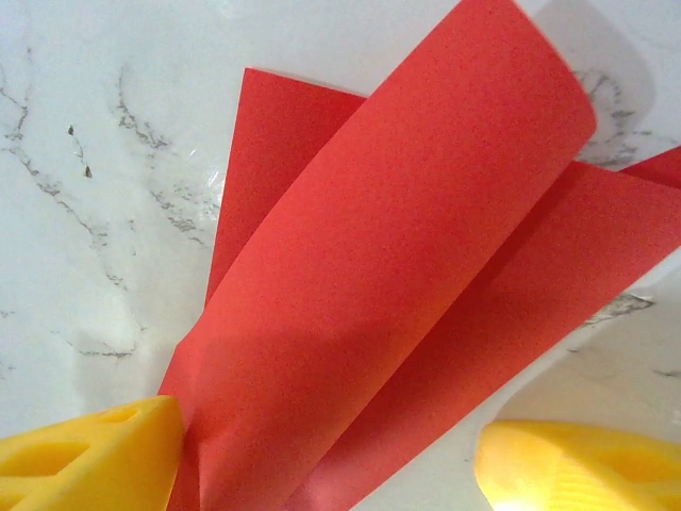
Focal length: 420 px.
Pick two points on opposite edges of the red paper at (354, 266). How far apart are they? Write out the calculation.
Physical span: about 3.4 cm
Endpoints: (278, 202), (428, 329)
Apparent span = sqrt((428 - 278)^2 + (329 - 202)^2) = 197 px
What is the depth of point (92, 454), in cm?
6.5
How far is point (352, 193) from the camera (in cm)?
6.5
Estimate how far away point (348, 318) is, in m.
0.069
